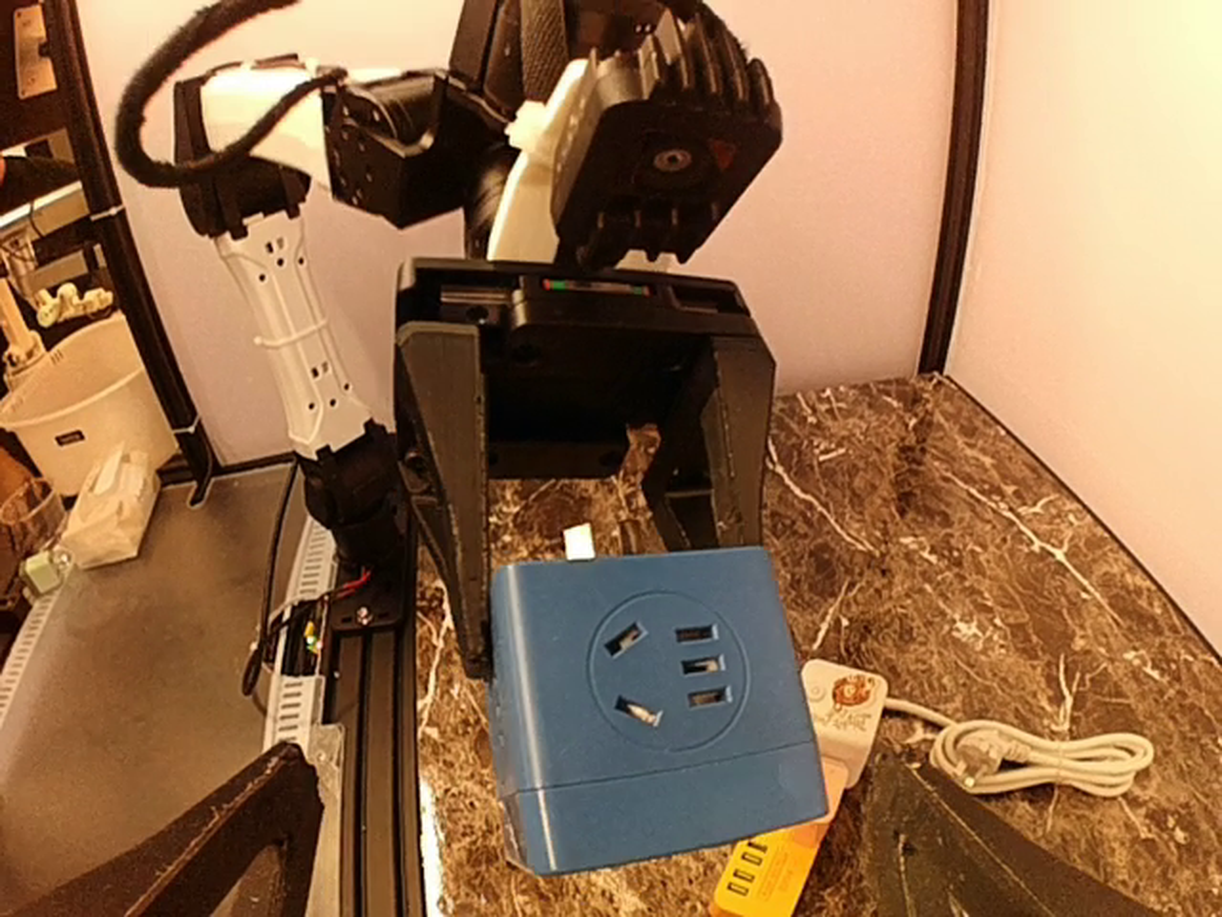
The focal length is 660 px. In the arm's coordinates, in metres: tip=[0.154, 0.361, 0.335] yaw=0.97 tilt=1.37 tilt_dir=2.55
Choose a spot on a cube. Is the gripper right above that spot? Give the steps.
Cube: pixel (650, 698)
Where the gripper would land: (599, 821)
Gap right in the picture: about 0.009 m
Gap up in the picture: about 0.022 m
Picture right, in the arm's axes = (cos(yaw), sin(yaw)) = (cos(0.97), sin(0.97)) = (0.565, 0.825)
Picture up, in the arm's axes = (-sin(yaw), cos(yaw)) = (-0.825, 0.565)
Move = gap right * picture right + gap up * picture up = 0.009 * (0.565, 0.825) + 0.022 * (-0.825, 0.565) = (-0.013, 0.020) m
Goal = tip + move = (0.154, 0.361) + (-0.013, 0.020) = (0.141, 0.381) m
Distance to move = sqrt((-0.013)^2 + 0.020^2) = 0.024 m
Lined up (within 0.02 m)? 0.024 >= 0.02, so no
